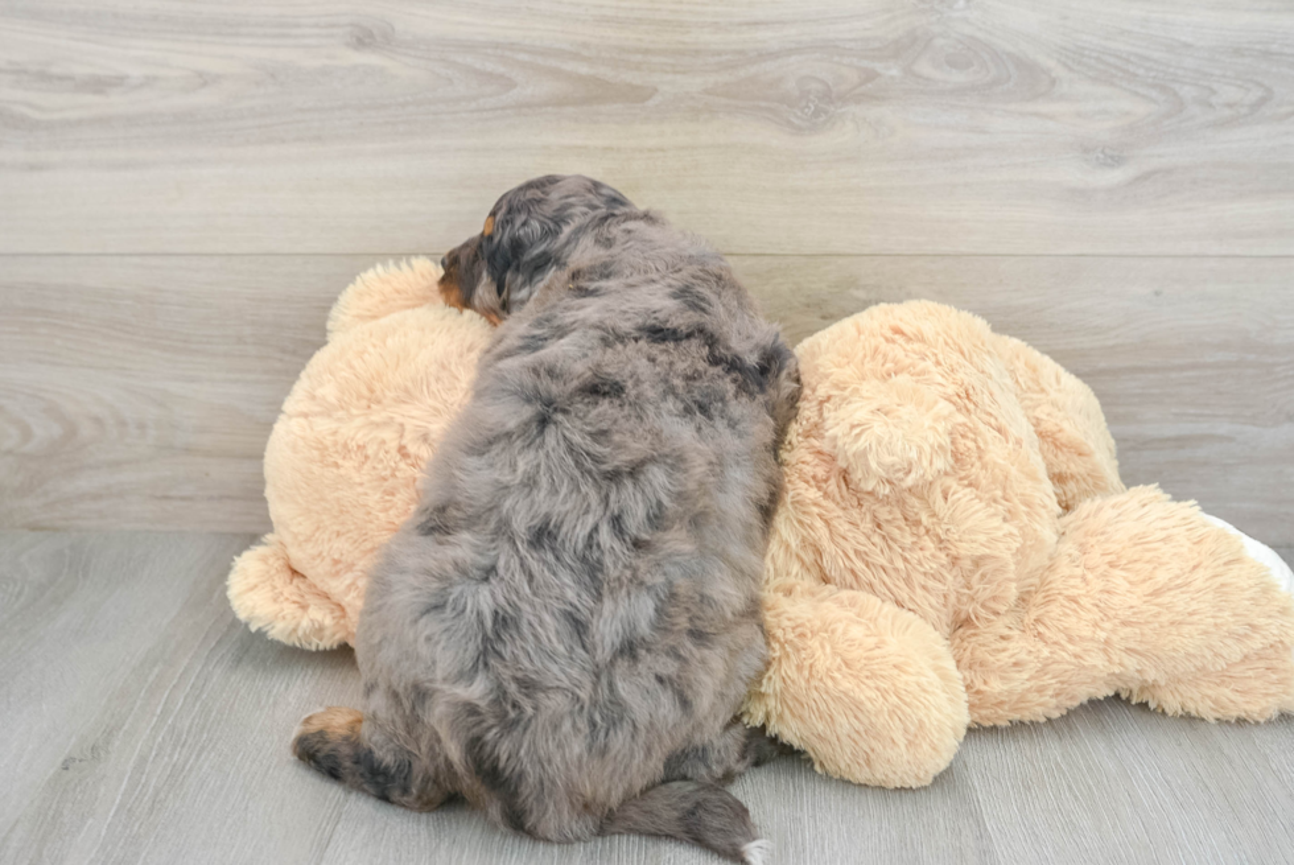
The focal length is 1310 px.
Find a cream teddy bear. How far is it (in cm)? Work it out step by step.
Position in the image: (355, 452)
Edge pixels: (276, 637), (435, 264)
Apparent size = √((435 − 276)² + (637 − 264)²) = 405 px
Physical size ≈ 27.0 cm
Depth = focal length × physical size ÷ apparent size = 1310 × 27.0 ÷ 405 = 87.3 cm
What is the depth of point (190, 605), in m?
0.99
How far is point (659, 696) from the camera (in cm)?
71.1
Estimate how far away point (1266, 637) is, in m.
0.81
